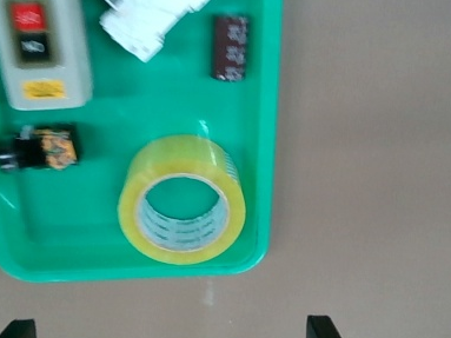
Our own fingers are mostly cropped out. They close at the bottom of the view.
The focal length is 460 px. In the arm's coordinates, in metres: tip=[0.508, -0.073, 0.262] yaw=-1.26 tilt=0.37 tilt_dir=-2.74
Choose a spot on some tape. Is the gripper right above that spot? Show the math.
Tape: pixel (168, 239)
Spot straight below the gripper: (178, 91)
Offset right in the image: about -0.015 m
Offset up in the image: about -0.133 m
Image right, in the arm's axes = (cos(yaw), sin(yaw)) = (cos(-1.26), sin(-1.26)) = (0.306, -0.952)
Image up, in the arm's axes = (-sin(yaw), cos(yaw)) = (0.952, 0.306)
Move = offset right * image right + offset up * image up = -0.015 * (0.306, -0.952) + (-0.133) * (0.952, 0.306) = (-0.131, -0.026) m
Target = tip + move = (0.508, -0.073) + (-0.131, -0.026) = (0.377, -0.099) m
Distance to move = sqrt((-0.131)^2 + (-0.026)^2) = 0.134 m
Lined up (within 0.02 m)? 0.134 >= 0.02, so no
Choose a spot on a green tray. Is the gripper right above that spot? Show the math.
Green tray: pixel (51, 219)
Spot straight below the gripper: (178, 91)
Offset right in the image: about -0.132 m
Offset up in the image: about -0.127 m
Image right, in the arm's axes = (cos(yaw), sin(yaw)) = (cos(-1.26), sin(-1.26)) = (0.306, -0.952)
Image up, in the arm's axes = (-sin(yaw), cos(yaw)) = (0.952, 0.306)
Move = offset right * image right + offset up * image up = -0.132 * (0.306, -0.952) + (-0.127) * (0.952, 0.306) = (-0.161, 0.087) m
Target = tip + move = (0.508, -0.073) + (-0.161, 0.087) = (0.347, 0.014) m
Distance to move = sqrt((-0.161)^2 + 0.087^2) = 0.183 m
Lined up (within 0.02 m)? 0.183 >= 0.02, so no
